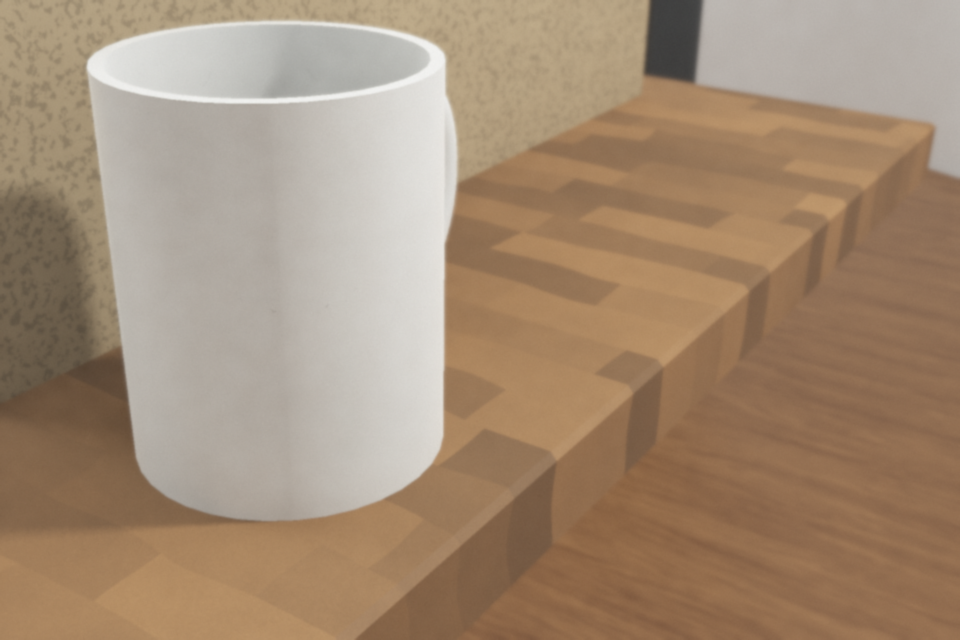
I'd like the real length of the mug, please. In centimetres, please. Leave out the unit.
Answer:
12.2
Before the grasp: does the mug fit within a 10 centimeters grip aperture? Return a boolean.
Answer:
true
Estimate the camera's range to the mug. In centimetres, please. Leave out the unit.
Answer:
23.9
